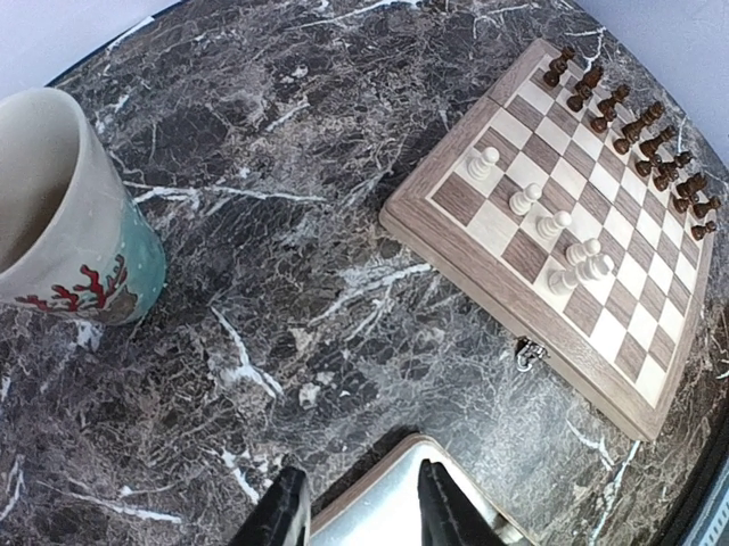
The cream-white pawn at (522, 199), left of the hand or right of it? Reply in plain English. Should be right.
The small metal clasp, left of the hand or right of it? Reply in plain English. Should be right.
The board at (616, 336), left of the hand or right of it? Reply in plain English. Should be right.
how far forward along the gripper's axis is the small metal clasp relative to the finger tips
Reply in plain English. 14.7 centimeters.
